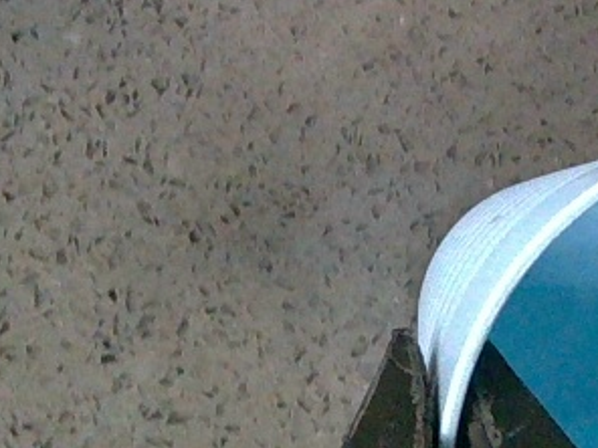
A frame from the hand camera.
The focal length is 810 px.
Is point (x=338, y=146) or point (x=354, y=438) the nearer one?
It's point (x=354, y=438).

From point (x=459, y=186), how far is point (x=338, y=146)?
2.7 centimetres or so.

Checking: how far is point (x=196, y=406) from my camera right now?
Depth: 15.7 centimetres.

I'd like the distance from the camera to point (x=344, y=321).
About 16.1 centimetres.

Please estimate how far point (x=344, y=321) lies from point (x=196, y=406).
Roughly 3.2 centimetres in a straight line.

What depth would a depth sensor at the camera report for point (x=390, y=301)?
Point (x=390, y=301) sits about 16.2 centimetres away.

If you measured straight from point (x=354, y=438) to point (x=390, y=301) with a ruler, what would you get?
Close to 8.4 centimetres.

